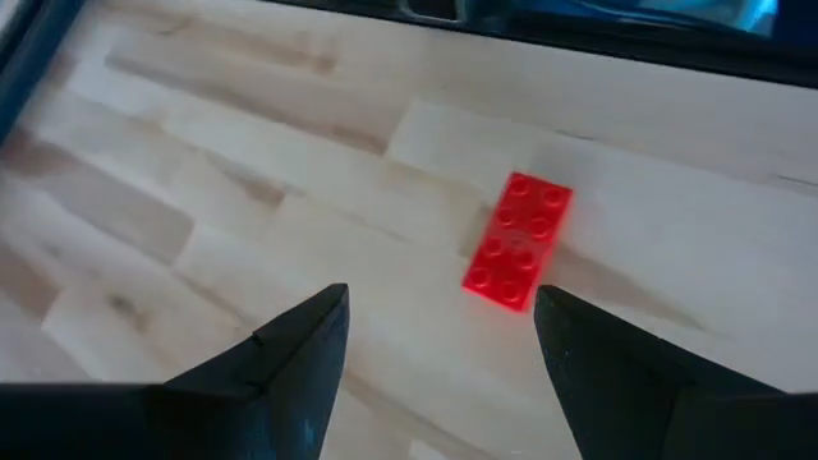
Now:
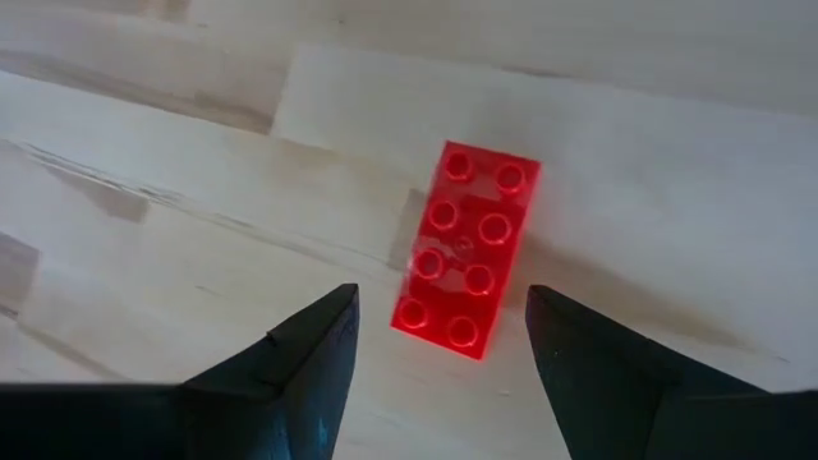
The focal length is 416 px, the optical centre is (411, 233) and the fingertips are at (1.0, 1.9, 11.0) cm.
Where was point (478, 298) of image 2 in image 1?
[523, 271]
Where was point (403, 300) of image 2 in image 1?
[473, 268]
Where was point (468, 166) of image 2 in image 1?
[525, 188]
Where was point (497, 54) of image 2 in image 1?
[553, 120]
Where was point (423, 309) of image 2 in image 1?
[486, 275]
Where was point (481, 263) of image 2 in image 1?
[528, 249]
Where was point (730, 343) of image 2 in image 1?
[690, 323]
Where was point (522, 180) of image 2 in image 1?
[560, 200]
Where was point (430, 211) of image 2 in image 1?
[496, 213]
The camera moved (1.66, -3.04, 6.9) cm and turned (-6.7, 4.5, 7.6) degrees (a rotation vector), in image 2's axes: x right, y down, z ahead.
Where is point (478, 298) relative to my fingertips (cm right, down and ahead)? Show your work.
Same point in image 1: (523, 271)
Lens distortion: small
Without the rotation = (523, 271) rotated by (6.7, -4.5, -7.6) degrees = (489, 209)
Parallax in y = 209 - 298 = -89 px
Pixels from centre = 209 - 233 = -24 px
Depth = (focal length · move down - pixels from centre · move ahead) / parallax = (416 · (-3.04) - (-24) · 6.9) / (-89) = (-1264.64 - (-165.6)) / (-89) = -1099.04 / (-89) = 12.3 cm
Right of the camera = (x - centre x) · depth / focal length = (478 - 411) · 12.3 / 416 = 2.0 cm
Down from the camera = (y - centre y) · depth / focal length = (298 - 233) · 12.3 / 416 = 1.9 cm
From the fingertips = (right, down, depth) - fingertips = (2.0, 1.9, 12.3) - (1.0, 1.9, 11.0) = (1.0, 0.0, 1.3) cm
If I closed now, would that point be between the fingertips? maybe
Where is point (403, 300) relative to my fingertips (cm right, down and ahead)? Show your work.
Same point in image 1: (473, 268)
Lens distortion: small
Without the rotation = (473, 268) rotated by (6.7, -4.5, -7.6) degrees = (441, 213)
Parallax in y = 213 - 300 = -87 px
Pixels from centre = 213 - 233 = -20 px
Depth = (focal length · move down - pixels from centre · move ahead) / parallax = (416 · (-3.04) - (-20) · 6.9) / (-87) = (-1264.64 - (-138)) / (-87) = -1126.64 / (-87) = 12.9 cm
Right of the camera = (x - centre x) · depth / focal length = (403 - 411) · 12.9 / 416 = -0.2 cm
Down from the camera = (y - centre y) · depth / focal length = (300 - 233) · 12.9 / 416 = 2.1 cm
From the fingertips = (right, down, depth) - fingertips = (-0.2, 2.1, 12.9) - (1.0, 1.9, 11.0) = (-1.2, 0.2, 1.9) cm
If I closed now, would that point be between the fingertips? no
